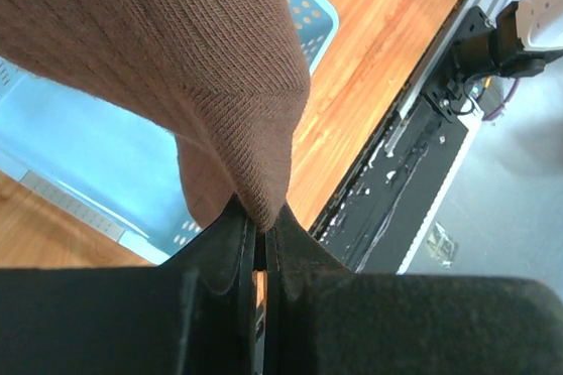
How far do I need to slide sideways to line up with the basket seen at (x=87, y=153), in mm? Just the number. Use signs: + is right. -158
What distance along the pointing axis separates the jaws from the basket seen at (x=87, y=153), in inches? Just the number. 6
